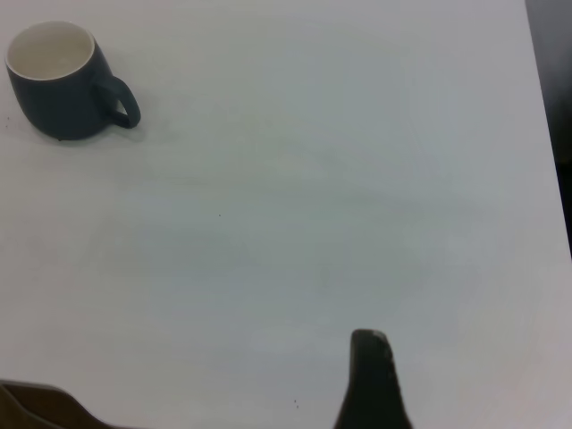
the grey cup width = 0.096 m
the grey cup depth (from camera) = 0.496 m
